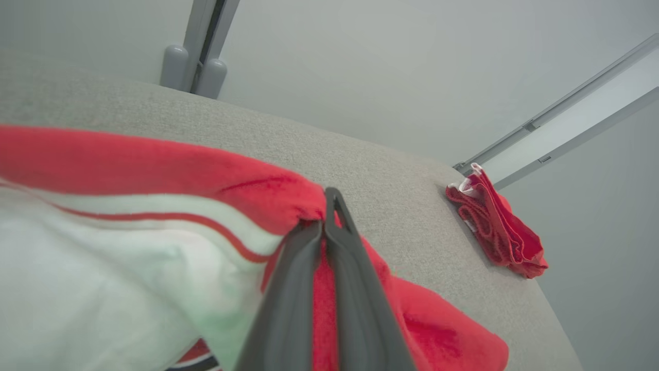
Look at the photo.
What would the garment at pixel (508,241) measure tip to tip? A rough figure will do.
19 cm.

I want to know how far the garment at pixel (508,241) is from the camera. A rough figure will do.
33 cm.

